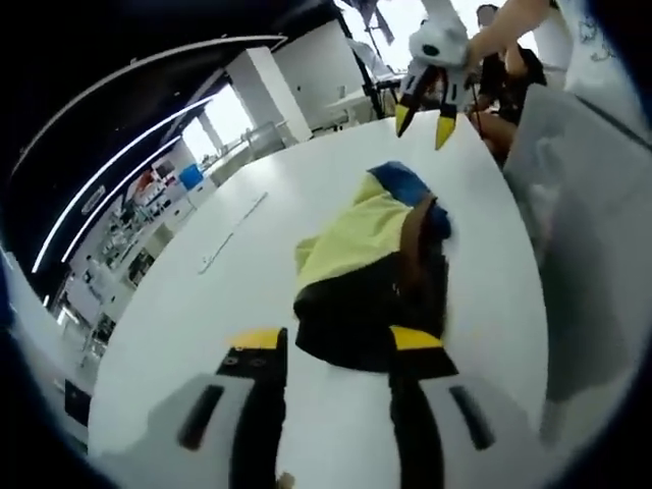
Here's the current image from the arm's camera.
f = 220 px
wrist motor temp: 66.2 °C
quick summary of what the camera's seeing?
A wrist-style fisheye view of a rumpled yellow, black and blue cloth item on a white table, with one gripper in front, a second one at the far side, and a bright workspace behind.

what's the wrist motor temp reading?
66.2 °C

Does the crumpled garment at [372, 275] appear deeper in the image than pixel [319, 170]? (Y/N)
N.

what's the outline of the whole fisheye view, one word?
Circular

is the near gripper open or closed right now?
It's open, with a clear gap between its two yellow-tipped jaws.

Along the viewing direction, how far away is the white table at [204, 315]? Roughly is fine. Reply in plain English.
31 centimetres.

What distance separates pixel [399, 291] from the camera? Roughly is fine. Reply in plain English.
Close to 16 centimetres.

